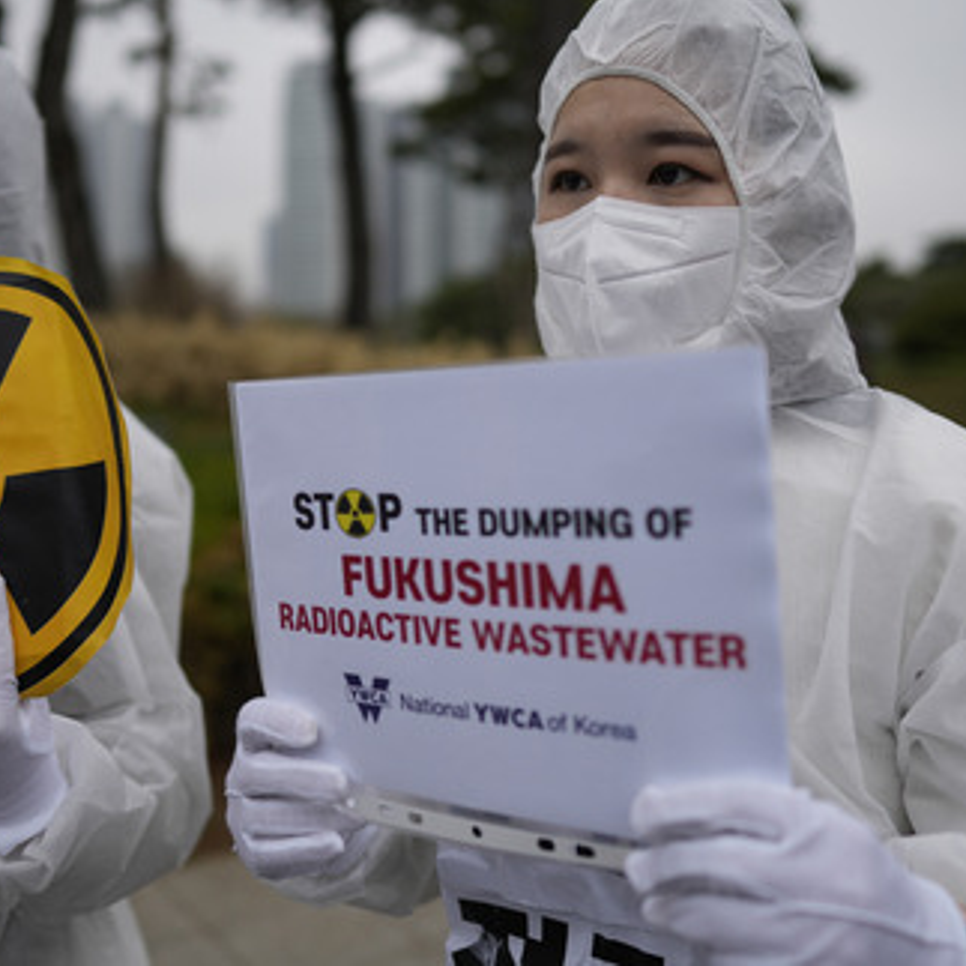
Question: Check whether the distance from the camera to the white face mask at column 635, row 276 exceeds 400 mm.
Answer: yep

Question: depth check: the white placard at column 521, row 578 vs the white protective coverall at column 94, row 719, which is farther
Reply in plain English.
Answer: Between the white protective coverall at column 94, row 719 and the white placard at column 521, row 578, the one that lies farther from the camera is the white protective coverall.

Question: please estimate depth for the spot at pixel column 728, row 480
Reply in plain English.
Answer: The z-distance from the camera to the spot at pixel column 728, row 480 is 720 mm.

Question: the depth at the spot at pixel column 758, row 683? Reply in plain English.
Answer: The spot at pixel column 758, row 683 is at a depth of 712 mm.

